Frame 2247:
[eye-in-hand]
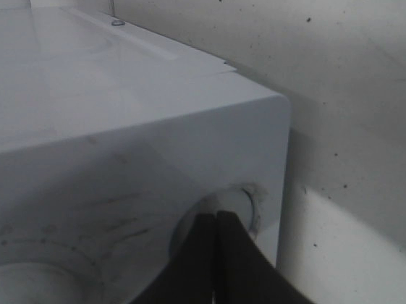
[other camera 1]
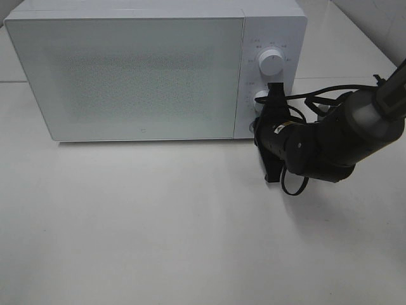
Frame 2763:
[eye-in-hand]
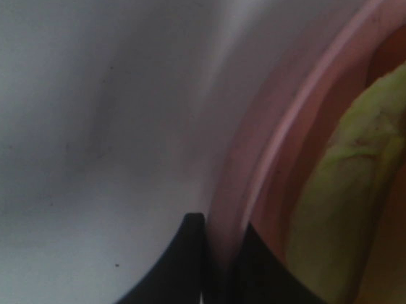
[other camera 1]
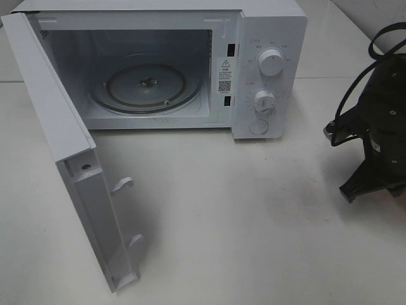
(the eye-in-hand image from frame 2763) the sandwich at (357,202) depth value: 4.7 inches
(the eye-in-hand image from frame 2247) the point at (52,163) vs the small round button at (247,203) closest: The point at (52,163)
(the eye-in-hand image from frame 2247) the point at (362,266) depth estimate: 5.1 inches
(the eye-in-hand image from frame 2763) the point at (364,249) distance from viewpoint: 4.8 inches
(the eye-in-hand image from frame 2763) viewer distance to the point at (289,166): 4.8 inches
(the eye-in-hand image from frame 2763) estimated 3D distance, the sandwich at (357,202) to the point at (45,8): 4.7 inches
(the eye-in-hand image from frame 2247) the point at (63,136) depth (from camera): 3.4 inches
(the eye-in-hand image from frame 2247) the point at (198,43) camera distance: 7.9 inches
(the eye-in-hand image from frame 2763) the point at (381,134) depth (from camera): 4.5 inches
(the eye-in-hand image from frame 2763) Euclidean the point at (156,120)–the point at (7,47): 2.2 inches
